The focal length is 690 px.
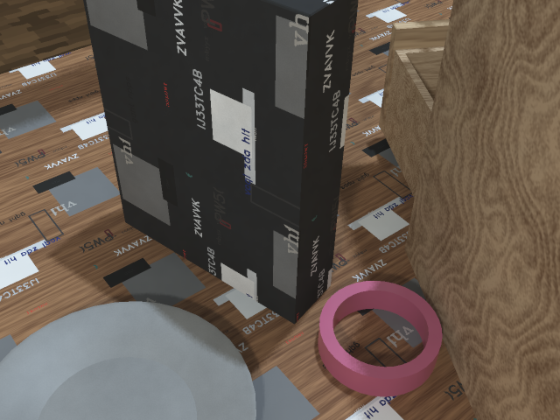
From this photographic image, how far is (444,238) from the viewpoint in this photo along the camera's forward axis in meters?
0.541

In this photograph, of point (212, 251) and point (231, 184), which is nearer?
point (231, 184)

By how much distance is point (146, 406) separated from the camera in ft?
1.683

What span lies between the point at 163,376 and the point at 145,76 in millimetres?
230

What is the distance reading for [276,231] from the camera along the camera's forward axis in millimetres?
519

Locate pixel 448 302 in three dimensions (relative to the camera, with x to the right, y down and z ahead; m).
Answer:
(0.134, 0.073, 0.546)

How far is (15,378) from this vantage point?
51.7 centimetres

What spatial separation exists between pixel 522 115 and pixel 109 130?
34.4cm

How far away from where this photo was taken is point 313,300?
1.931ft

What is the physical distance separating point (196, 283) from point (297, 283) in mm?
111

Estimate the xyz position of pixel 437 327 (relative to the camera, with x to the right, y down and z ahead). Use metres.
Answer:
(0.126, 0.094, 0.546)

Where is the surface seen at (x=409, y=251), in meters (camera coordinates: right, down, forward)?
(0.119, 0.038, 0.628)

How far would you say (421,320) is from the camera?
561 mm

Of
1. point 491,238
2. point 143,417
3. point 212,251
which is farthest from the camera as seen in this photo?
point 212,251

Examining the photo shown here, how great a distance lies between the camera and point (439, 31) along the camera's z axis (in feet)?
2.228

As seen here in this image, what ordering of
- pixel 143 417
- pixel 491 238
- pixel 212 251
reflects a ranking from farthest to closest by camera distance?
pixel 212 251 > pixel 143 417 > pixel 491 238

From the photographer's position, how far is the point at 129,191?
2.051 ft

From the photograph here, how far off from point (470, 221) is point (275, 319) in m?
0.187

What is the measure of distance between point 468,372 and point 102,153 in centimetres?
44.2

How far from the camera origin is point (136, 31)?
0.491 metres

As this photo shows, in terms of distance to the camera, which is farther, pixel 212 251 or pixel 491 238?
pixel 212 251

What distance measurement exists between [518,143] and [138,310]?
0.324 m
